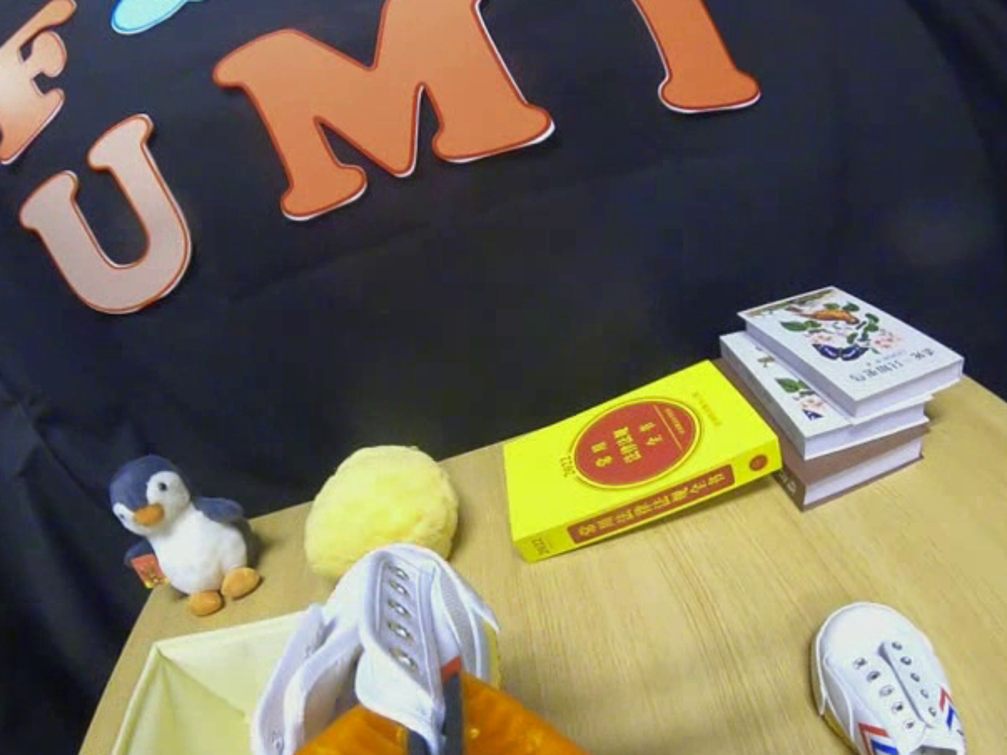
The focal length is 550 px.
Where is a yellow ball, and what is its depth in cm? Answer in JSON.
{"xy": [381, 500], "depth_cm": 50.4}
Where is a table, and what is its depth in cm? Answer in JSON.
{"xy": [700, 613], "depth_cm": 38.1}
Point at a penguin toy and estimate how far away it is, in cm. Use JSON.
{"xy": [181, 528], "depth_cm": 59.4}
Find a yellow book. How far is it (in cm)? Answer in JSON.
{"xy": [640, 460], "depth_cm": 48.9}
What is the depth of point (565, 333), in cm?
70.9
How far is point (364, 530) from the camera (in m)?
0.497
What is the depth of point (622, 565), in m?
0.460
